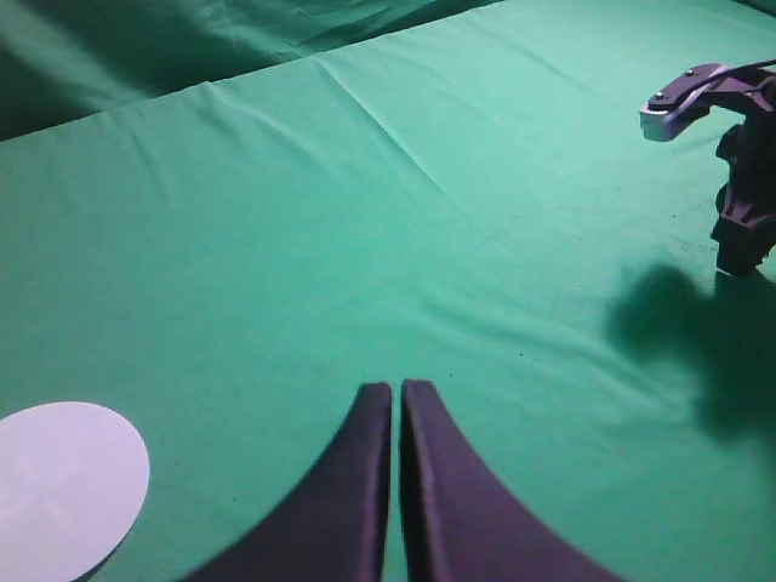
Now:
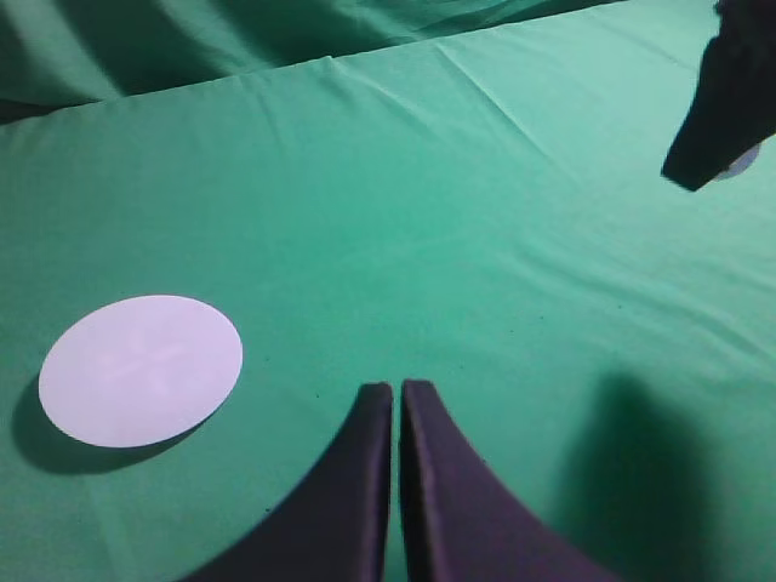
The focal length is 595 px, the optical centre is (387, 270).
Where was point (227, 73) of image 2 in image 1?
[95, 109]
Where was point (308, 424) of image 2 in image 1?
[228, 535]
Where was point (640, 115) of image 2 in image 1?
[525, 135]
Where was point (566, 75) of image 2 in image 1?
[452, 92]
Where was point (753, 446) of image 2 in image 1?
[650, 491]
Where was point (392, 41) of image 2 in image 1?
[273, 59]
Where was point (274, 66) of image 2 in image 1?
[147, 96]
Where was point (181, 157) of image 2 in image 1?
[52, 220]
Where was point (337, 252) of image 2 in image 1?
[239, 323]
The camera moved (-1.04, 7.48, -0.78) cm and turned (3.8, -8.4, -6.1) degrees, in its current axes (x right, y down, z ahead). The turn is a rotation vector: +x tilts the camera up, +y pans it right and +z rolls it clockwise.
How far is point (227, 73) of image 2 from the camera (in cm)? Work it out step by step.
In image 1: (95, 109)
Lens distortion: small
Corrected for the turn = (95, 109) rotated by (-3.8, 8.4, 6.1) degrees = (215, 135)
Parallax in y = 135 - 73 = 62 px
Pixels from centre = 135 - 270 = -135 px
Depth = (focal length * move down - pixels from centre * move ahead) / parallax = (595 * 7.48 - (-135) * (-0.78)) / 62 = (4450.6 - 105.3) / 62 = 4345.3 / 62 = 70.1 cm
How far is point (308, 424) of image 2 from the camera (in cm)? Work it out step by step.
In image 1: (228, 535)
Lens distortion: small
Corrected for the turn = (228, 535) rotated by (-3.8, 8.4, 6.1) degrees = (286, 560)
Parallax in y = 560 - 424 = 136 px
Pixels from centre = 560 - 270 = 290 px
Depth = (focal length * move down - pixels from centre * move ahead) / parallax = (595 * 7.48 - 290 * (-0.78)) / 136 = (4450.6 - (-226.2)) / 136 = 4676.8 / 136 = 34.4 cm
